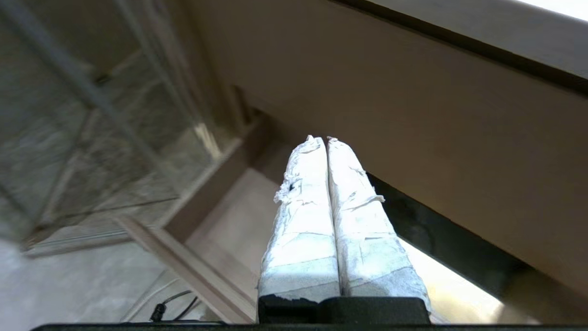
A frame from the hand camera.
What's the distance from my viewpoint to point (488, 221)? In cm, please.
approximately 44.4 centimeters
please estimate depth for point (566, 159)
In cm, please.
approximately 29.2 centimeters
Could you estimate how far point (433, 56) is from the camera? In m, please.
approximately 0.297 meters
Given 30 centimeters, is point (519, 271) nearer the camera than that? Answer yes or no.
no
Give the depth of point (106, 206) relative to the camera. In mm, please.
approximately 1003 millimeters
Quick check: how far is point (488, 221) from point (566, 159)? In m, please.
approximately 0.176 meters
